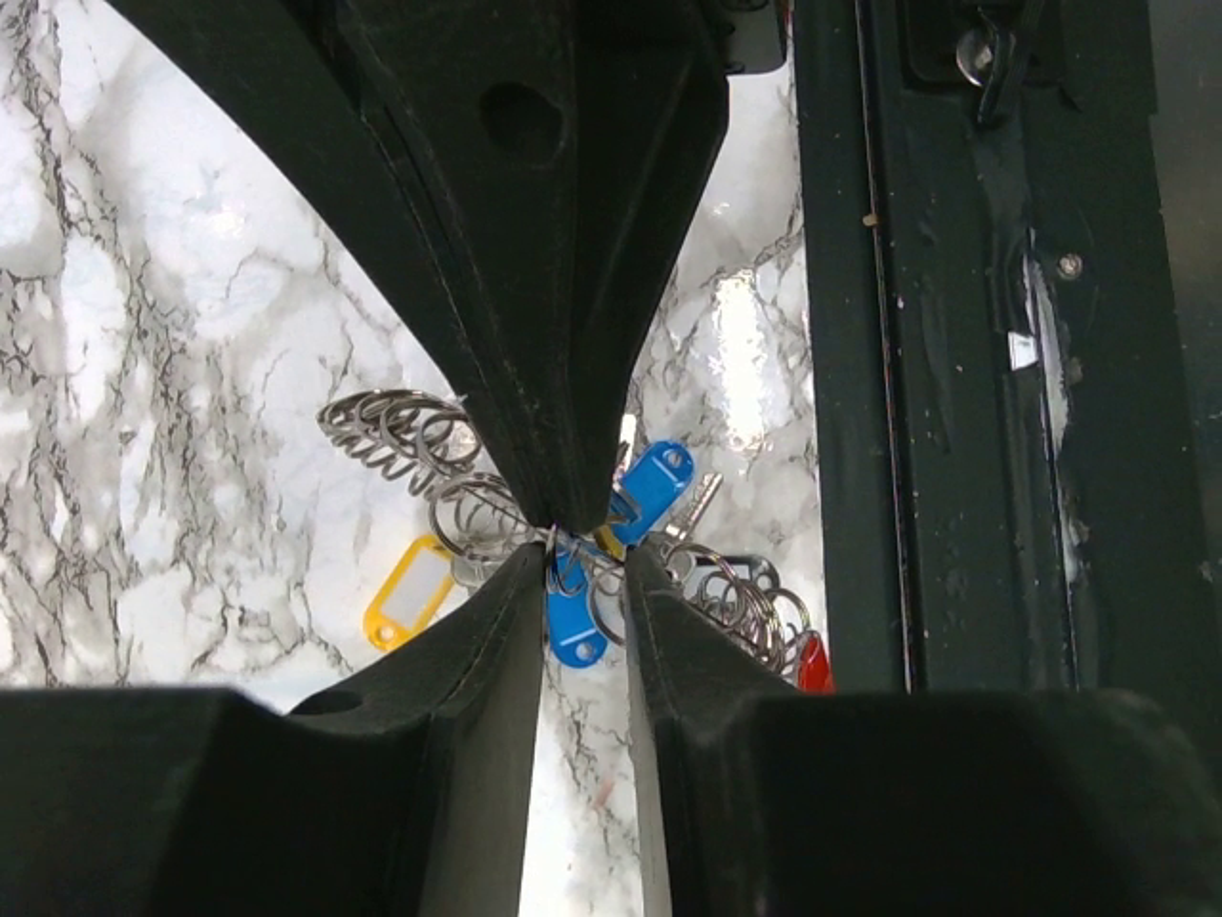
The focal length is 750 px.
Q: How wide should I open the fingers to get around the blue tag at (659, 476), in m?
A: roughly 0.023 metres
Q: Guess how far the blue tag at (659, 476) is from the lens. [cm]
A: roughly 29.6 centimetres
